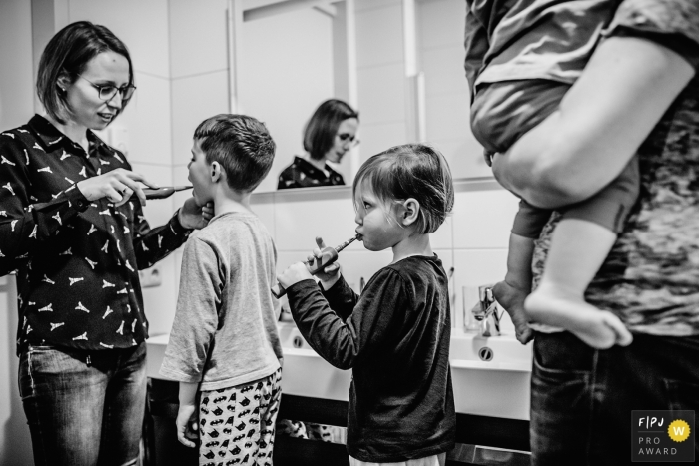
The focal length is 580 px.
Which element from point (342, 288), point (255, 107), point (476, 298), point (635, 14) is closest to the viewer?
point (635, 14)

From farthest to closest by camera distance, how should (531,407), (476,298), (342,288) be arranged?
(476,298), (342,288), (531,407)

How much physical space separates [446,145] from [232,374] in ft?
2.92

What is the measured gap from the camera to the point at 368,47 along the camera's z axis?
1761mm

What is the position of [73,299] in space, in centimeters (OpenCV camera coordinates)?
(-55, 13, 117)

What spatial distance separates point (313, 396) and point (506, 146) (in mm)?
1005

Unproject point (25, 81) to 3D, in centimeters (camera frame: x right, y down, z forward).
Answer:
(-92, -43, 164)

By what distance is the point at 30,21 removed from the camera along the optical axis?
1.68 m

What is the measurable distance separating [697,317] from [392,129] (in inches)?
53.3

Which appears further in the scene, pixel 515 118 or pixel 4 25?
pixel 4 25

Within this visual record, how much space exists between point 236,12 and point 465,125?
2.93 ft

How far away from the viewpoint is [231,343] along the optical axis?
3.83ft

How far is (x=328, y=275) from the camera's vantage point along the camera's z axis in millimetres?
1090

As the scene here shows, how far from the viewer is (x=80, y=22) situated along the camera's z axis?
1255mm

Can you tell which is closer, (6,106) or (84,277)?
(84,277)

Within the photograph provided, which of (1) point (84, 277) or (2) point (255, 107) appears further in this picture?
(2) point (255, 107)

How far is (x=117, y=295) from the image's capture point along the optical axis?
48.6 inches

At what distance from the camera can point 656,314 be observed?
438mm

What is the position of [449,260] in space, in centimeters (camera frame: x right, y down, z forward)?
(28, 8, 161)

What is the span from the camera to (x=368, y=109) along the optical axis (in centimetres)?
177

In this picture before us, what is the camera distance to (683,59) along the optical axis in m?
0.40

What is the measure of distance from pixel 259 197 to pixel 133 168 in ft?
1.39

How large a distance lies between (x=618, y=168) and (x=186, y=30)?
1.92 meters
